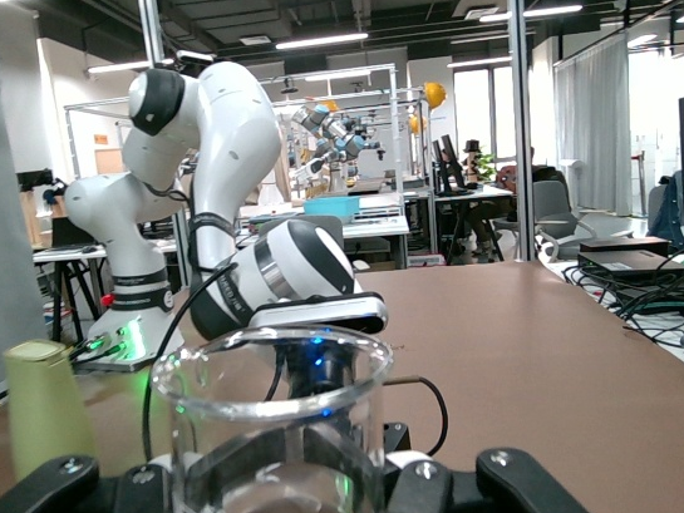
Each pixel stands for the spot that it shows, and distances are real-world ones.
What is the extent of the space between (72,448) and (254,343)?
16.33 inches

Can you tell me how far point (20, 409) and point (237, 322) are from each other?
0.749ft

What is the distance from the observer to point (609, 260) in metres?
1.345

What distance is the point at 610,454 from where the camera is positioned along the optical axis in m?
0.594

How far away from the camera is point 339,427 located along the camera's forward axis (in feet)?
0.350

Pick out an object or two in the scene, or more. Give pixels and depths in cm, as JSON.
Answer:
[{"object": "green bottle", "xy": [44, 407], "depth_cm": 43.3}]

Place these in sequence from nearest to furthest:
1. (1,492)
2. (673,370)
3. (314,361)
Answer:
(314,361), (1,492), (673,370)

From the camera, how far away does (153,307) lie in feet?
3.311

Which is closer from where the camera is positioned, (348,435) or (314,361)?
(348,435)

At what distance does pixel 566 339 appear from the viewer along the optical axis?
0.947m

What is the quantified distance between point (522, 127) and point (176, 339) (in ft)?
3.868

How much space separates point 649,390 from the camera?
731mm

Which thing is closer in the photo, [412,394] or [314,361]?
[314,361]

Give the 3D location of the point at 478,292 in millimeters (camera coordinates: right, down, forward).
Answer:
(362, 96, 1300)

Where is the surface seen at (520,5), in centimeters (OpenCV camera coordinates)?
(52.6, -74.2, 142.3)

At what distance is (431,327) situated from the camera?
107.4 cm

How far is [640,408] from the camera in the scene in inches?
27.05

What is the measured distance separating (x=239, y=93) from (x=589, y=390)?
69.0 centimetres
